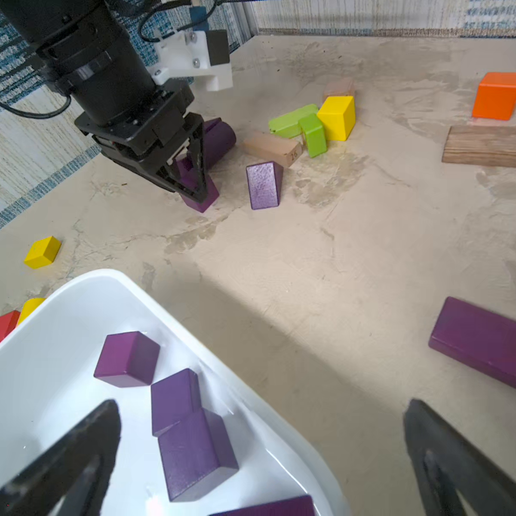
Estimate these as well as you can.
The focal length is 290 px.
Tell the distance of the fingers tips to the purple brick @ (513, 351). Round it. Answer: 14 centimeters
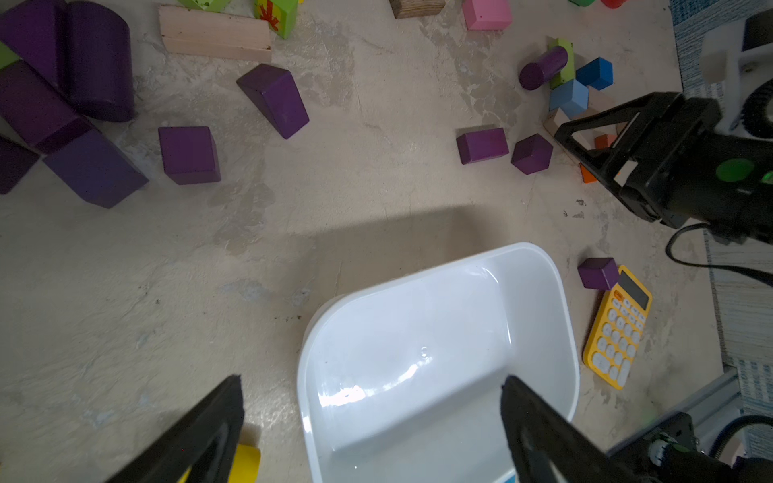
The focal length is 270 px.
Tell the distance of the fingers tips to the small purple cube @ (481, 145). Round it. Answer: 27 centimeters
